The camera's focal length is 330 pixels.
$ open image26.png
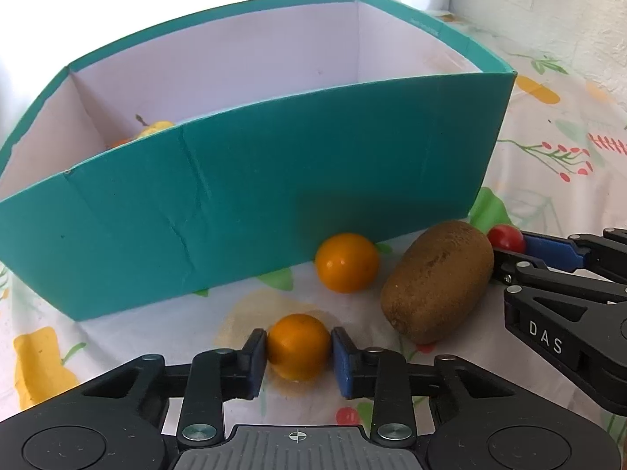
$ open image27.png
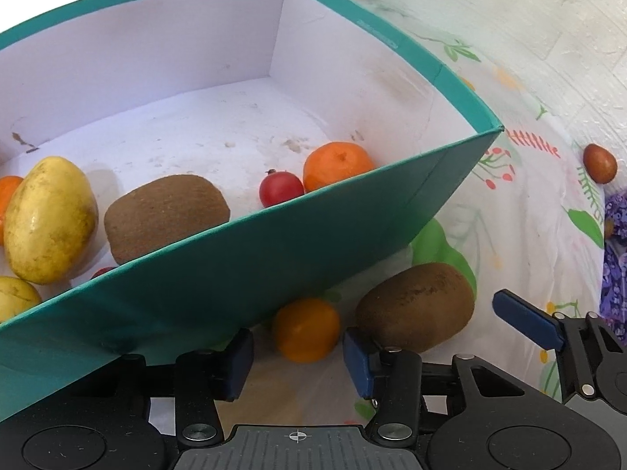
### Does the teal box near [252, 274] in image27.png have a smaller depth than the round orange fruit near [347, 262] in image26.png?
yes

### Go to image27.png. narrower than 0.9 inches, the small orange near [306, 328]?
no

